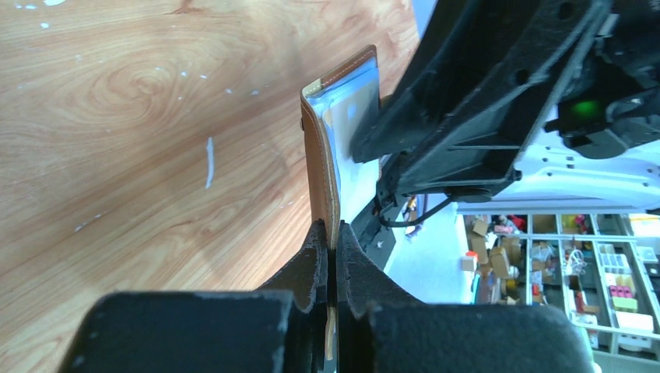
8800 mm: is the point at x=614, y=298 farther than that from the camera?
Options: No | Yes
No
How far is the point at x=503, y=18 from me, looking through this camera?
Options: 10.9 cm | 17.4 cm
17.4 cm
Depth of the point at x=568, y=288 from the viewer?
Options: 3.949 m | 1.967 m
3.949 m
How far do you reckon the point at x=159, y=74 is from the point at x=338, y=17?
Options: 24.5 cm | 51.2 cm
24.5 cm
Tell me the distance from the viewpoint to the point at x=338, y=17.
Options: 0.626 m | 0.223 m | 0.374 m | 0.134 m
0.374 m
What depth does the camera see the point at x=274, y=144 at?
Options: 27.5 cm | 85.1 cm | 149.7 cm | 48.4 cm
27.5 cm
